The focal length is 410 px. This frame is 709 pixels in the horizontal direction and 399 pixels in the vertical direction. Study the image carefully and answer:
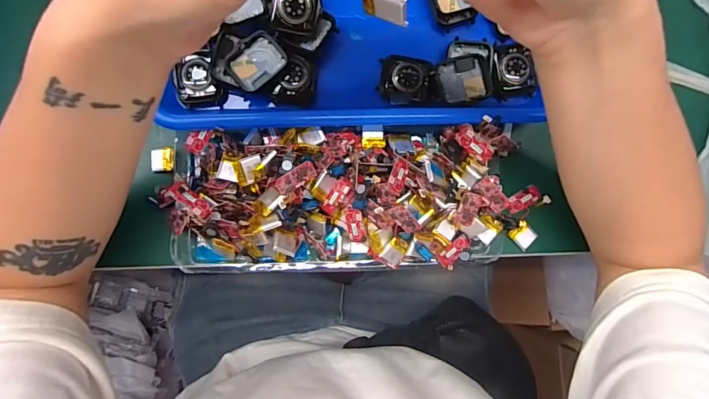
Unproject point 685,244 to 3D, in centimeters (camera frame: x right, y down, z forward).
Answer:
(21.5, 2.9, 26.5)

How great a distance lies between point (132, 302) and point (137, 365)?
0.135 metres

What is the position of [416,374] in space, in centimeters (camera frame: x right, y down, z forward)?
(5.3, 14.9, 34.7)

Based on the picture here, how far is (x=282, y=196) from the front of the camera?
287 millimetres

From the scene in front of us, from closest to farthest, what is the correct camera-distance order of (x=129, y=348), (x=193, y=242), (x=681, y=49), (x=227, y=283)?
(x=193, y=242) < (x=681, y=49) < (x=227, y=283) < (x=129, y=348)

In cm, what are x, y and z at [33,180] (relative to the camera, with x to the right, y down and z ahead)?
(-16.5, -1.0, 20.9)

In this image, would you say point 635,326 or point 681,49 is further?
point 681,49

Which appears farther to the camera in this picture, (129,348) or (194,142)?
(129,348)

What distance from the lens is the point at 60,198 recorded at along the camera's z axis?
22.0cm

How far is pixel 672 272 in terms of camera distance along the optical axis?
0.260 meters

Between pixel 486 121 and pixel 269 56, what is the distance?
171 millimetres

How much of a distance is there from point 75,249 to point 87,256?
1.4cm

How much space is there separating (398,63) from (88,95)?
0.708 feet

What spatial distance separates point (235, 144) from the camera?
0.313m

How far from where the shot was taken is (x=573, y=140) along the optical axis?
0.247m

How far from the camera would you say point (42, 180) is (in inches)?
8.20

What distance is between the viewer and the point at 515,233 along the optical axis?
34.4cm

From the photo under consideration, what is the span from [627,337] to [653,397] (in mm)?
42

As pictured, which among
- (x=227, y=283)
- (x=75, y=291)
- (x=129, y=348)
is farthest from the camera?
(x=129, y=348)

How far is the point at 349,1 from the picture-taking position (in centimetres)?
32.9

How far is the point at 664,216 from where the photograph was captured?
0.255 m

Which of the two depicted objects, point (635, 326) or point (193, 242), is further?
point (193, 242)

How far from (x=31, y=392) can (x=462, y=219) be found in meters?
0.290
